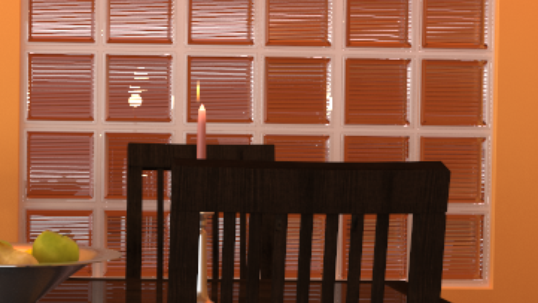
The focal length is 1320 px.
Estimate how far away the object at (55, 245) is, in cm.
189.9
